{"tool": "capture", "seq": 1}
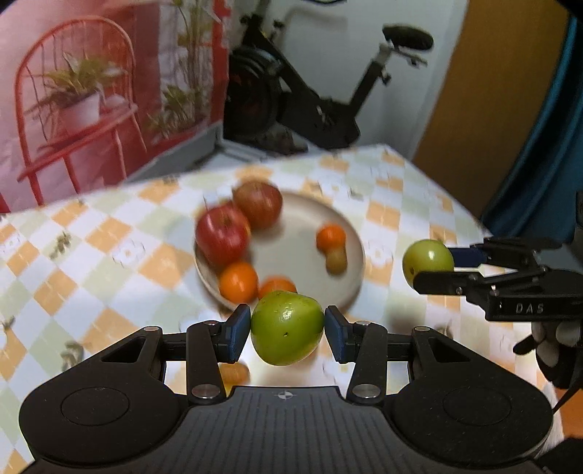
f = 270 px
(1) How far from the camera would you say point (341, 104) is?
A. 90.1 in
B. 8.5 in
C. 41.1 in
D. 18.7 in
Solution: C
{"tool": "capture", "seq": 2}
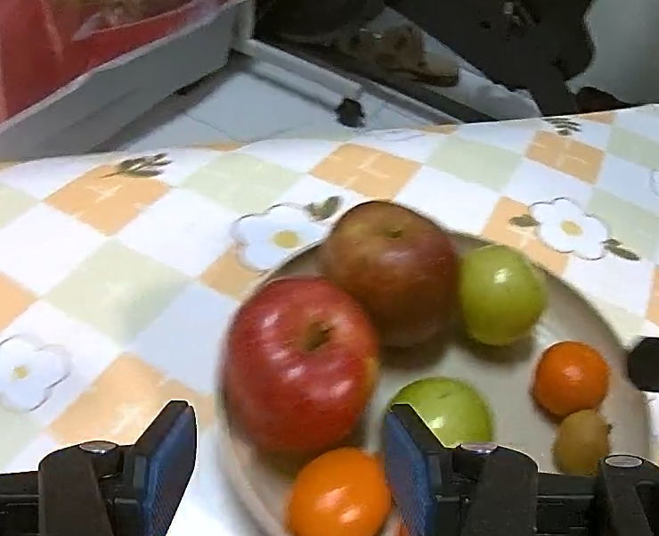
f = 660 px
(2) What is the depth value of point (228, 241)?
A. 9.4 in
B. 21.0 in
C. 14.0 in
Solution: C
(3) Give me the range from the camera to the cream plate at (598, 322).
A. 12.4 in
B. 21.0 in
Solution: A
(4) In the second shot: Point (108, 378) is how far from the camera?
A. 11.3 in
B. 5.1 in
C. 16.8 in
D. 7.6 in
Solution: A
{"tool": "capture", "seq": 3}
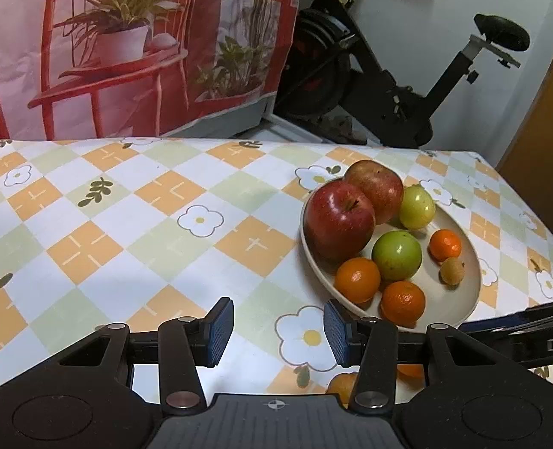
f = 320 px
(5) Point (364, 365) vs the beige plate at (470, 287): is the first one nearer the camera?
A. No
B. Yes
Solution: B
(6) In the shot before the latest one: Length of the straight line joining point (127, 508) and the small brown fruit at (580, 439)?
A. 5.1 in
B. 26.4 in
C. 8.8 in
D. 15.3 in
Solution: C
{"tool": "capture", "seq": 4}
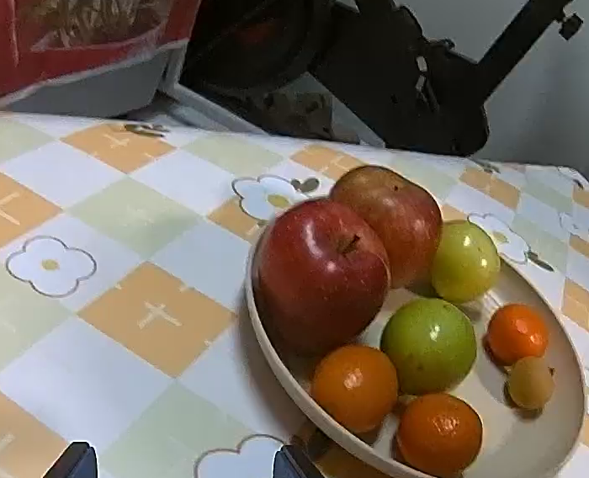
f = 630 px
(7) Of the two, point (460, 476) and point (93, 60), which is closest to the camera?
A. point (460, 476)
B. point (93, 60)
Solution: A
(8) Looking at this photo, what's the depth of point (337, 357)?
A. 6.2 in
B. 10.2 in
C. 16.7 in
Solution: B
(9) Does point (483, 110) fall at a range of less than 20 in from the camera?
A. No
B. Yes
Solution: A
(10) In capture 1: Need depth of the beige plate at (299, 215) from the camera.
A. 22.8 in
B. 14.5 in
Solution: B
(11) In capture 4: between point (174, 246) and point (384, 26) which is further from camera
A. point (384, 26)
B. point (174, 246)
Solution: A
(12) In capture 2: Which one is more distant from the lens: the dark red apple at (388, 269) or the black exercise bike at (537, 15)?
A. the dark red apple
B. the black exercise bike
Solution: B
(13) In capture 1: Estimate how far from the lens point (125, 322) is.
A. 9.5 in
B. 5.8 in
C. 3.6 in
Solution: A
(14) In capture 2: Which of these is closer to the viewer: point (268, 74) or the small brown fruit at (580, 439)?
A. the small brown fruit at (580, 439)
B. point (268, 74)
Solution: A
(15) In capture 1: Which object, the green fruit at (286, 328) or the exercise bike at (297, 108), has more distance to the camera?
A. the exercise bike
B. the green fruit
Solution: A
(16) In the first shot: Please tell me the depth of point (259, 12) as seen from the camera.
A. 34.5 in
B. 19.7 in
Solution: A
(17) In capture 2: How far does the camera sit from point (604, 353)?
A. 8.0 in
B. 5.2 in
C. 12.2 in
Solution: C
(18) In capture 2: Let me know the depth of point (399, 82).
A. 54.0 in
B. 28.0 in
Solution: A
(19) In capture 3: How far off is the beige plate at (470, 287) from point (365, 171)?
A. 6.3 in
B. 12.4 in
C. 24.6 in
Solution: A
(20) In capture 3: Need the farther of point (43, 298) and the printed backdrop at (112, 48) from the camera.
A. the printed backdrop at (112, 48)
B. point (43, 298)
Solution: A
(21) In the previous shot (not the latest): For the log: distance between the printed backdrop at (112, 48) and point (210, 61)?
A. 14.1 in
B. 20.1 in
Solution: A
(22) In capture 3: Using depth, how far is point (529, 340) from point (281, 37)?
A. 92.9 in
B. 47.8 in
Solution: B
